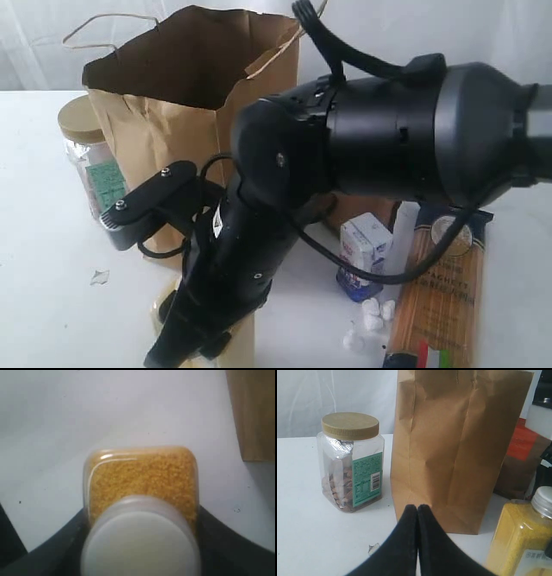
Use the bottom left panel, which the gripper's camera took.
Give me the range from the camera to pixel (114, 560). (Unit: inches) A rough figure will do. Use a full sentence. From where the picture was taken, pixel (114, 560) is about 3 inches away.
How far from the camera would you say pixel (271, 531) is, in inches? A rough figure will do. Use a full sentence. The distance from the camera to pixel (271, 531) is 9 inches.
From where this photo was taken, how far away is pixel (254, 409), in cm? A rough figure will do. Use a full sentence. The distance from the camera to pixel (254, 409) is 19 centimetres.
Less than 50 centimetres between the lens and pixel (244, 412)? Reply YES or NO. YES
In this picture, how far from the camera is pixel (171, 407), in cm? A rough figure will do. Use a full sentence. The estimated depth of pixel (171, 407) from the camera is 23 centimetres.
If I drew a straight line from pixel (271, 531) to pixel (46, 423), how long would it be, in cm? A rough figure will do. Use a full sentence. The distance from pixel (271, 531) to pixel (46, 423) is 27 centimetres.
